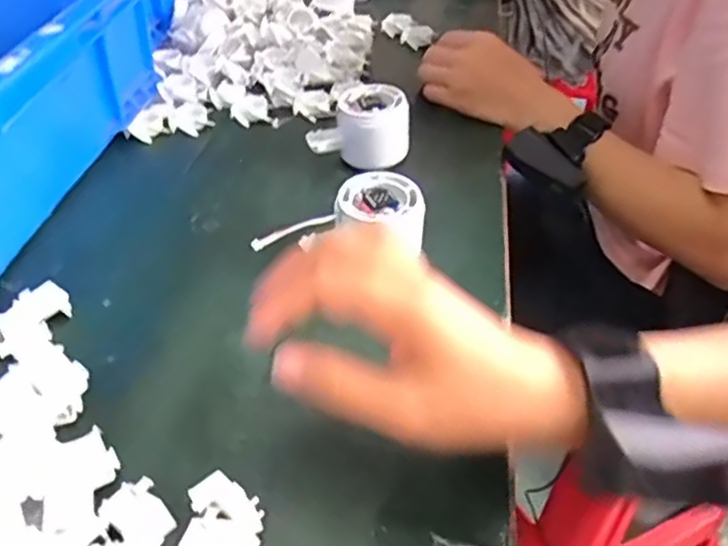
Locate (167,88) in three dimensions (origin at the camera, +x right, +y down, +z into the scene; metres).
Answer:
(-0.184, -0.173, 0.597)

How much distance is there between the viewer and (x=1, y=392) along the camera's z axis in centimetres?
34.1

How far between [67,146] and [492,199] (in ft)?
1.111

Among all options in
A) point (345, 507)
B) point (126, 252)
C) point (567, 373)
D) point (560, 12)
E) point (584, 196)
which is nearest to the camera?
point (567, 373)

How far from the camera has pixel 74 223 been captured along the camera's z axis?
0.483 metres

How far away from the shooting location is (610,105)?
60.8cm

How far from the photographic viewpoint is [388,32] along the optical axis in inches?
29.47

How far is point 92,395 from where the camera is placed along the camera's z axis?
0.354m

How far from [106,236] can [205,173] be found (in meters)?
0.106

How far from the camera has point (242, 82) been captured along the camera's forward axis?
0.626 meters

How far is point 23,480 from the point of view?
0.952 ft

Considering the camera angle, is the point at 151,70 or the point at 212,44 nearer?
the point at 151,70

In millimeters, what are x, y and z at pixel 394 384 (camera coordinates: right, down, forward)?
(13, 47, 275)

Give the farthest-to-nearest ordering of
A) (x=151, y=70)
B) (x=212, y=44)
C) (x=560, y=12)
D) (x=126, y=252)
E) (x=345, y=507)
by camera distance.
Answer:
1. (x=560, y=12)
2. (x=212, y=44)
3. (x=151, y=70)
4. (x=126, y=252)
5. (x=345, y=507)

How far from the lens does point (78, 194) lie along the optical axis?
1.684 ft

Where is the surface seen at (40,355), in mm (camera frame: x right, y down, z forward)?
(-189, 48, 369)

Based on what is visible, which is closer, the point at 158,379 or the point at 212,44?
the point at 158,379

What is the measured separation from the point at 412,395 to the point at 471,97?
1.276ft

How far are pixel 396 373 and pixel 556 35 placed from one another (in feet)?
4.089

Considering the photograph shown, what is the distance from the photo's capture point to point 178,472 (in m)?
0.325

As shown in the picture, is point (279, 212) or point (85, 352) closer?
point (85, 352)

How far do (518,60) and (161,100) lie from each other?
327 millimetres

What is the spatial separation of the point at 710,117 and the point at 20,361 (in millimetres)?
498
